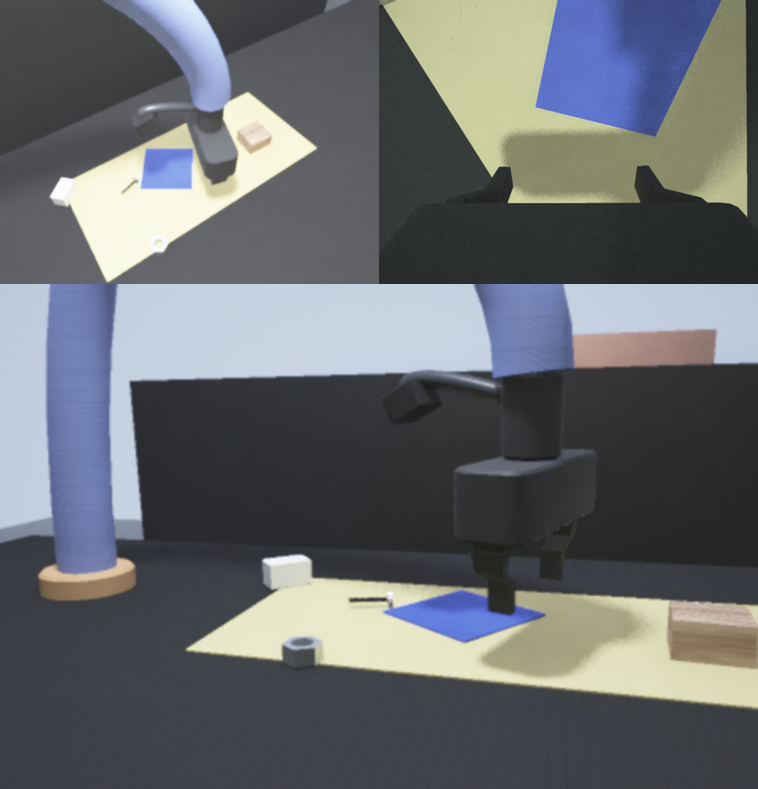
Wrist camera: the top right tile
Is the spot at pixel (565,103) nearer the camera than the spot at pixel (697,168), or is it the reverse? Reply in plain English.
The spot at pixel (565,103) is closer to the camera.
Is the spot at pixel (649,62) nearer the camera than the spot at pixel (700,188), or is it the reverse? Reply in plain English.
The spot at pixel (649,62) is closer to the camera.
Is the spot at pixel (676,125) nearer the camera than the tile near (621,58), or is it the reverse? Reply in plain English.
The tile near (621,58) is closer to the camera.
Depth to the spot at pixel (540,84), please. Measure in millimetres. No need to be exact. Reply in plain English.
Looks like 164 mm.
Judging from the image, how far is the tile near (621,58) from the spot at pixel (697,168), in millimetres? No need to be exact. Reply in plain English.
Around 120 mm.
